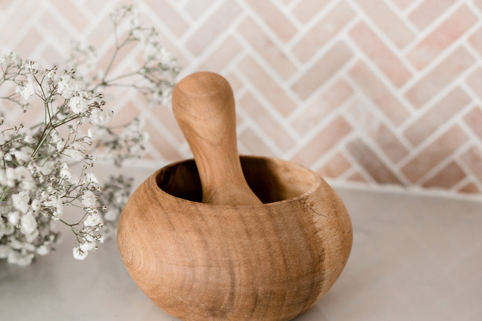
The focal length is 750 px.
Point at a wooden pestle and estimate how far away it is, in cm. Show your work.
Pixel: (213, 137)
Edge pixels: (193, 73), (232, 205)
Span in the image = √((232 - 193)² + (205 - 73)²) = 138 px
True span ≈ 7.2 cm
Depth = focal length × true span / span in the image = 750 × 7.2 / 138 = 39.1 cm
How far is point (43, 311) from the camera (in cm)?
39.6
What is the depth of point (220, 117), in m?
0.40
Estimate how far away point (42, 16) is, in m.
0.59
